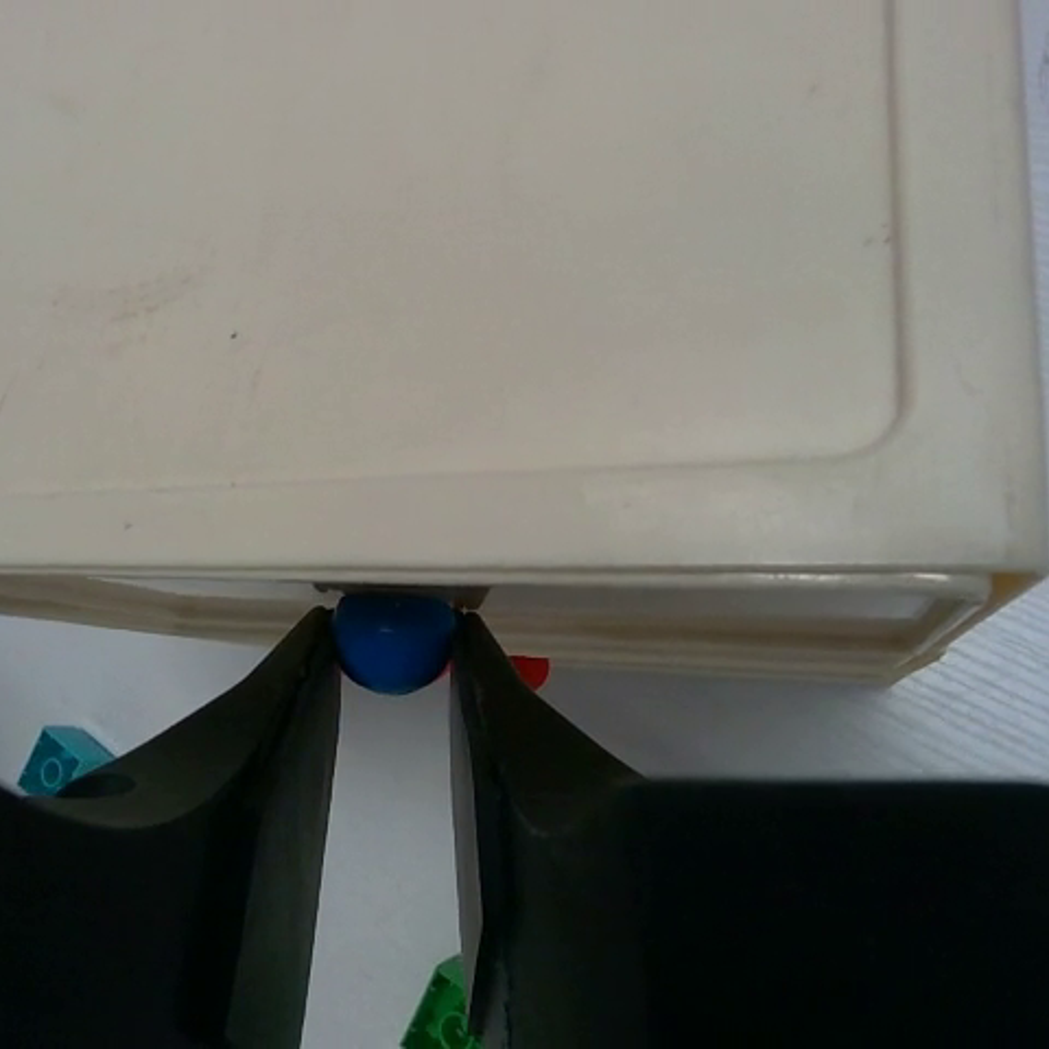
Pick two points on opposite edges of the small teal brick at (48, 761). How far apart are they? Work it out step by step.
True size: about 3.8 cm
Opposite edges: (20, 779), (91, 736)
Size in pixels = sqrt((91 - 20)^2 + (779 - 736)^2) = 83 px
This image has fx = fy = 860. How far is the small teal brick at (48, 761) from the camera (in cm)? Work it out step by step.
Distance from the camera = focal length * true size / size in pixels = 860 * 3.8 / 83 = 39.4 cm
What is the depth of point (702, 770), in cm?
29.5
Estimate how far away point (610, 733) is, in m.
0.311
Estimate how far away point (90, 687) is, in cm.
42.3
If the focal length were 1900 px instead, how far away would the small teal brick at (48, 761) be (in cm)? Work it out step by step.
Distance from the camera = focal length * true size / size in pixels = 1900 * 3.8 / 83 = 87.0 cm
